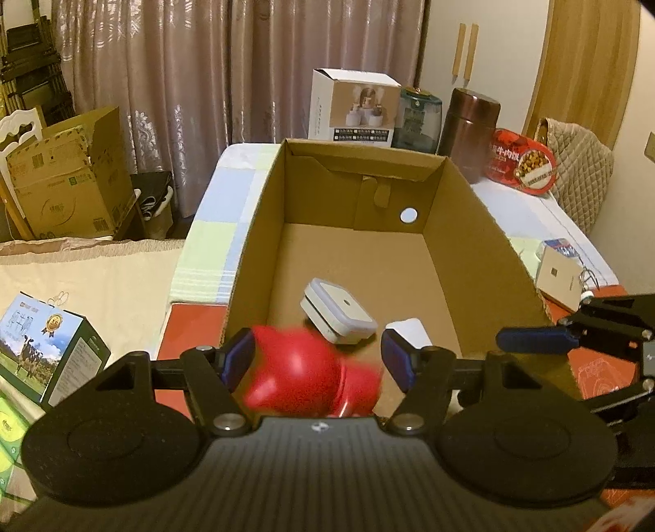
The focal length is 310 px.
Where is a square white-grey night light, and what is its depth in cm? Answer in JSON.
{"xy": [338, 313], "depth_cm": 25.7}
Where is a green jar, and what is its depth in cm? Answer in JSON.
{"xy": [420, 117], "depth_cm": 52.4}
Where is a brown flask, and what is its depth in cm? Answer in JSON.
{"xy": [471, 133], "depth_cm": 53.1}
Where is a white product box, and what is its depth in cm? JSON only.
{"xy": [354, 109], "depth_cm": 48.5}
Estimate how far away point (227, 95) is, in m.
1.248
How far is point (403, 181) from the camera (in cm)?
38.0
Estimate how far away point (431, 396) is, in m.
0.070
